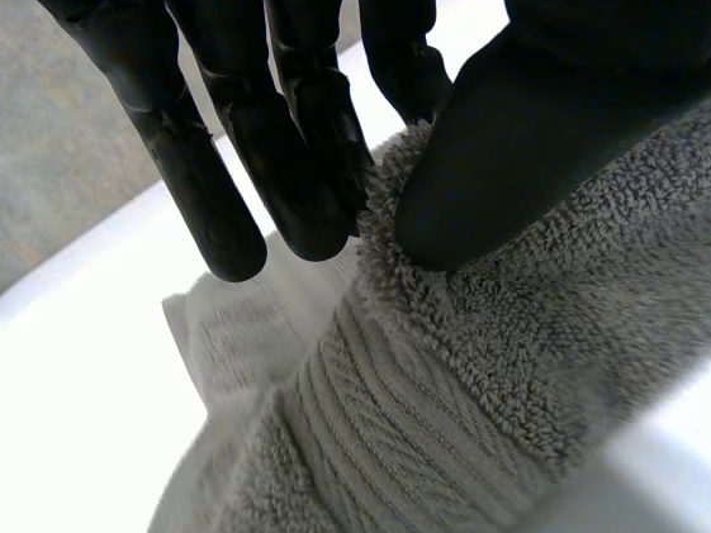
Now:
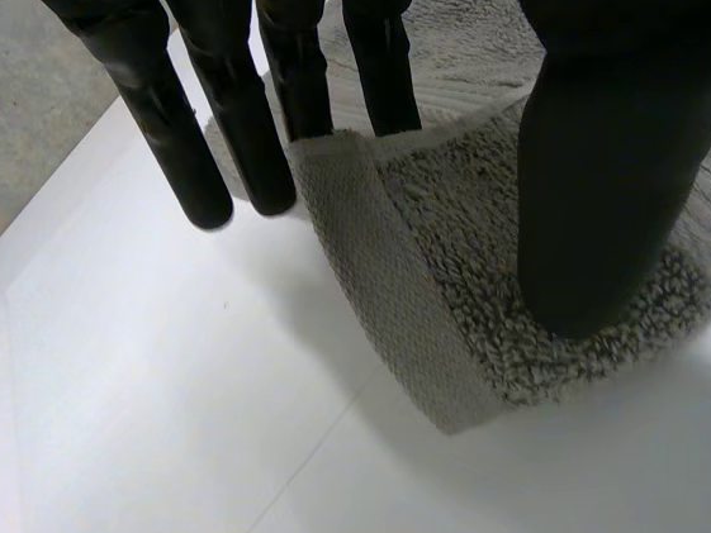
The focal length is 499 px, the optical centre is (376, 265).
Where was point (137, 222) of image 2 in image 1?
[120, 290]
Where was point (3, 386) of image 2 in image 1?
out of view
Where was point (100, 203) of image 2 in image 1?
[106, 266]
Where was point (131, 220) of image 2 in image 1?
[117, 288]
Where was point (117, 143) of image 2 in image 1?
[139, 220]
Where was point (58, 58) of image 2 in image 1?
[120, 145]
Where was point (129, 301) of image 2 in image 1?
[83, 354]
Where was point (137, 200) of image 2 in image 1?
[129, 272]
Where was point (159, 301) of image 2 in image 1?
[99, 360]
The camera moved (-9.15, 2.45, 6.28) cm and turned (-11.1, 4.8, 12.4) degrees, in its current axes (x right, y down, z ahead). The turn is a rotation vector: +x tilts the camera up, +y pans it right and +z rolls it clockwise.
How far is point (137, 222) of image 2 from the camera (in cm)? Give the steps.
In image 1: (120, 290)
Lens distortion: small
With the camera's turn undone = (120, 290) rotated by (11.1, -4.8, -12.4) degrees = (67, 254)
Shift in x = 67 - 137 = -70 px
Pixels from centre = 67 - 376 = -309 px
Depth = (focal length * move right - pixels from centre * move ahead) / shift = (499 * (-9.15) - (-309) * 6.28) / (-70) = (-4565.85 - (-1940.52)) / (-70) = -2625.33 / (-70) = 37.5 cm
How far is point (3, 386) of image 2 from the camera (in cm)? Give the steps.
In image 1: out of view, so can't triangulate
Depth ~ 35.3 cm
